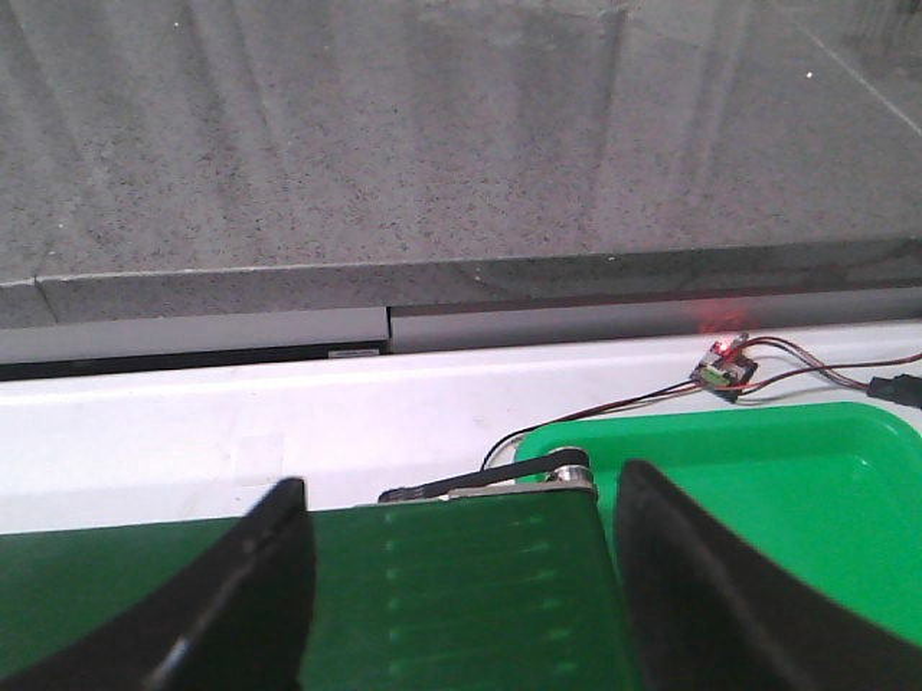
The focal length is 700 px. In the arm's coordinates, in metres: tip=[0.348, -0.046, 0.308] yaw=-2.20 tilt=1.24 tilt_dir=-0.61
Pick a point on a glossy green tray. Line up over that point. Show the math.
Glossy green tray: pixel (817, 482)
Where the gripper would land: below the picture
Error right in the picture ~ 0.212 m
Error up in the picture ~ 0.213 m
Picture right, in the arm's axes = (cos(yaw), sin(yaw)) = (cos(-2.20), sin(-2.20)) = (-0.589, -0.808)
Picture up, in the arm's axes = (-sin(yaw), cos(yaw)) = (0.808, -0.589)
Move = error right * picture right + error up * picture up = 0.212 * (-0.589, -0.808) + 0.213 * (0.808, -0.589) = (0.047, -0.297) m
Target = tip + move = (0.348, -0.046) + (0.047, -0.297) = (0.395, -0.343) m
Length of the move = sqrt(0.047**2 + (-0.297)**2) = 0.301 m
Lined up before the move (within 0.02 m)? 0.301 >= 0.02, so no
